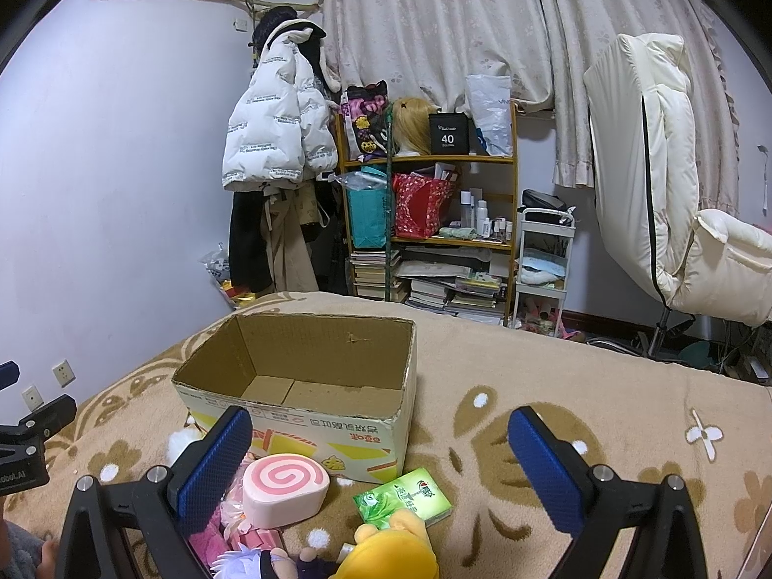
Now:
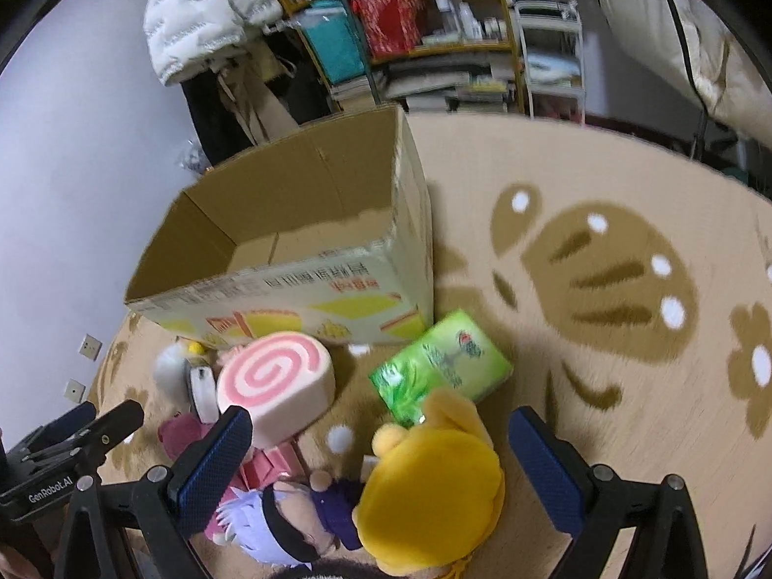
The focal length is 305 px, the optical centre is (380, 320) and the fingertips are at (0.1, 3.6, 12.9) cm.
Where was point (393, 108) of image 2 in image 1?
[408, 326]
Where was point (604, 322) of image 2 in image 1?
[524, 486]
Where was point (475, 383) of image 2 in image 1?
[426, 513]
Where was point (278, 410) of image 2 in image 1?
[286, 503]
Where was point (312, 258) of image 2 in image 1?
[349, 416]
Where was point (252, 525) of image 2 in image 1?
[247, 572]
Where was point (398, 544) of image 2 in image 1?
out of view
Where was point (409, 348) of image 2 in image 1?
[384, 486]
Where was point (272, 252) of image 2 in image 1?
[287, 392]
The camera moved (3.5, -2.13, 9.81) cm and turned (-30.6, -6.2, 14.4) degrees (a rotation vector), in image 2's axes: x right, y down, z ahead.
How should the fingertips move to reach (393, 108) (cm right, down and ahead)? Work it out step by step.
Match in image 1: (408, 326)
Lens distortion: large, but it has little effect on this depth
Corrected for the turn = (408, 326) rotated by (30.6, 6.2, -14.4) degrees = (427, 134)
Parallax in x = 427 - 393 = 34 px
Pixels from centre = 427 - 380 = 47 px
Depth = (focal length · move right - pixels from centre · move ahead) / parallax = (305 · 3.5 - 47 · 9.81) / 34 = (1067.5 - 461.07) / 34 = 606.43 / 34 = 17.8 cm
Right of the camera ≈ 0.9 cm
Down from the camera ≈ -15.1 cm
From the fingertips = (right, down, depth) - fingertips = (0.9, -15.1, 17.8) - (0.1, 3.6, 12.9) = (0.8, -18.7, 4.9) cm
Between the fingers? no
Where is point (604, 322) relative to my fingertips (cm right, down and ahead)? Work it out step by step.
Match in image 1: (524, 486)
Lens distortion: too large to triangulate
Depth ≈ 17.4 cm
Right of the camera ≈ 16.0 cm
Down from the camera ≈ 0.1 cm
From the fingertips = (right, down, depth) - fingertips = (16.0, 0.1, 17.4) - (0.1, 3.6, 12.9) = (15.9, -3.5, 4.5) cm
Between the fingers? no
